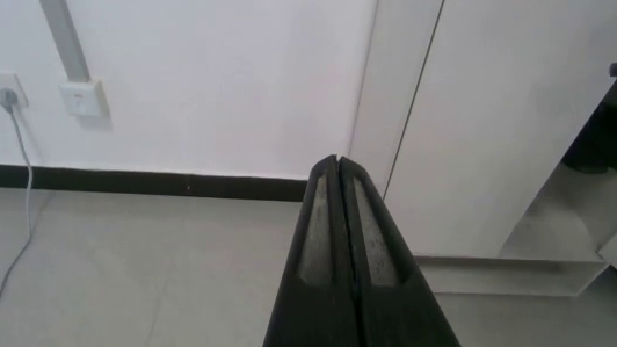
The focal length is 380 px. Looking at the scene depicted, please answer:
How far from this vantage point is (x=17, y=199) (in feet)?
2.45

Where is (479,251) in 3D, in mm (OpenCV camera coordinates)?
(276, 125, 609)

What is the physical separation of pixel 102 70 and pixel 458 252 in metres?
0.65

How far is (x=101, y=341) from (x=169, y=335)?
10.1 cm

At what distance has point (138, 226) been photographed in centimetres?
72.9

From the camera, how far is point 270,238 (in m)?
0.74

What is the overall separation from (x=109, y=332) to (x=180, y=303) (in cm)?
11.1

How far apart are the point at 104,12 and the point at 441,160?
1.753 feet

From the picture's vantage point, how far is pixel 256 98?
0.67 meters

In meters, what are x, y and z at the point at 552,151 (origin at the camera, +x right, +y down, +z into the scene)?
(0.312, -0.028, 0.484)

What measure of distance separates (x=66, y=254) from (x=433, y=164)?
642mm

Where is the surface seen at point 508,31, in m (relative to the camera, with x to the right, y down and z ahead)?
(0.200, -0.142, 0.382)

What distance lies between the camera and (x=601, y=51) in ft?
1.32

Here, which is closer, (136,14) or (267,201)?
(136,14)

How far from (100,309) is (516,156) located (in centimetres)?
66.4

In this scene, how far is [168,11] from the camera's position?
579 millimetres

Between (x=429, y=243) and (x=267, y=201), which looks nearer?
(x=429, y=243)

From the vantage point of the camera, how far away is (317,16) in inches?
23.25

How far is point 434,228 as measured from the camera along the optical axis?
568 millimetres

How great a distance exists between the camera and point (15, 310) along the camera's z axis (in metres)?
0.59

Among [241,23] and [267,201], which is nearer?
[241,23]
